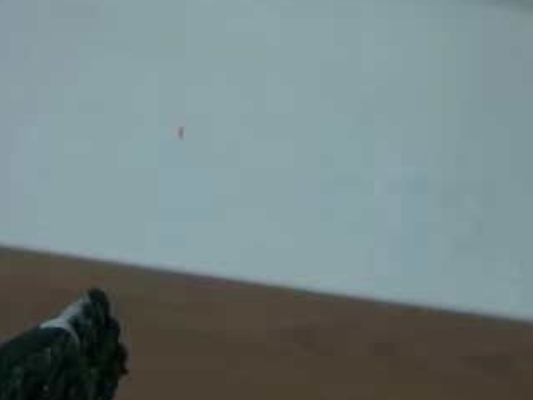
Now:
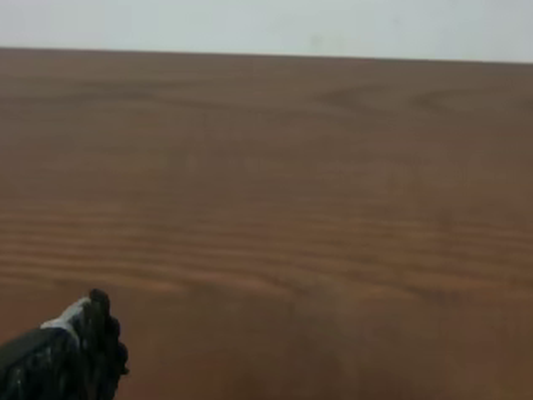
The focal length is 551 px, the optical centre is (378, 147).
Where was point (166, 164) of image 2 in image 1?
[126, 395]
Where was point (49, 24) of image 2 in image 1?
[42, 228]
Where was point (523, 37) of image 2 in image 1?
[481, 290]
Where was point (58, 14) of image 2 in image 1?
[53, 220]
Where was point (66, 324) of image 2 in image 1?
on the gripper
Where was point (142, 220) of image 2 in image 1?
out of view
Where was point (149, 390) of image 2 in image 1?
out of view
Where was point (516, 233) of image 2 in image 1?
out of view
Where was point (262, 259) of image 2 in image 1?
out of view
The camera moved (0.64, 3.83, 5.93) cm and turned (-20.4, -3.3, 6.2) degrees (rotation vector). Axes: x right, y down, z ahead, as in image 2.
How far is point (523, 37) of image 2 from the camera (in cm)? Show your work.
Match in image 1: (481, 290)
Lens distortion: small
Without the rotation = (481, 290) rotated by (20.4, 3.3, -6.2) degrees = (516, 78)
Disparity in y = 78 - 37 = 41 px
Pixels from centre = 78 - 147 = -69 px
Depth = (focal length · move down - pixels from centre · move ahead) / disparity = (551 · 3.83 - (-69) · 5.93) / 41 = (2110.33 - (-409.17)) / 41 = 2519.5 / 41 = 61.5 cm
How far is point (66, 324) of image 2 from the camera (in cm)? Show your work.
Match in image 1: it moves with the camera, so can't triangulate
Estimated depth ≈ 8.6 cm
